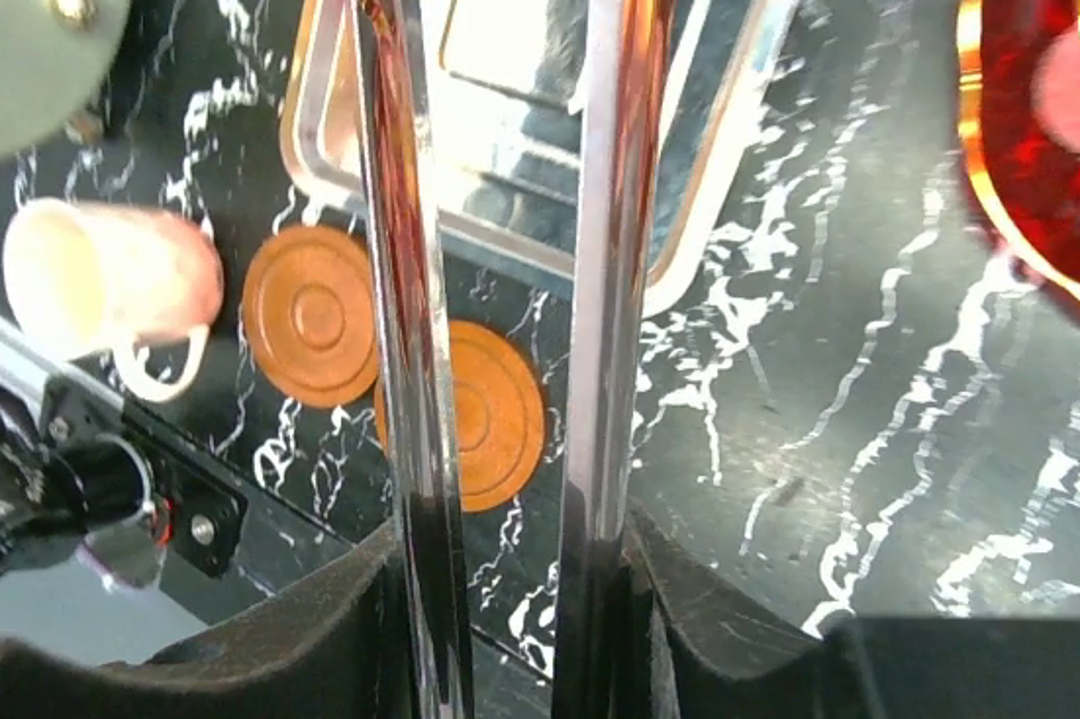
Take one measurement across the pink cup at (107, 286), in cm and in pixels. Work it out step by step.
Physical size ≈ 9.0 cm
Opposite edges: (83, 355), (135, 209)
Size in the image = √((135 − 83)² + (355 − 209)²) = 155 px
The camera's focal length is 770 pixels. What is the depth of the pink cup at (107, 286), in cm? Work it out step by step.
Distance from the camera = focal length × physical size / size in the image = 770 × 9.0 / 155 = 44.7 cm
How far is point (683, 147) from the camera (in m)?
0.37
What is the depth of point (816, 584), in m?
0.39
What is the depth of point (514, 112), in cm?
39.9
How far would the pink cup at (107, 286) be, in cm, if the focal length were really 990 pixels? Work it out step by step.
Distance from the camera = focal length × physical size / size in the image = 990 × 9.0 / 155 = 57.5 cm
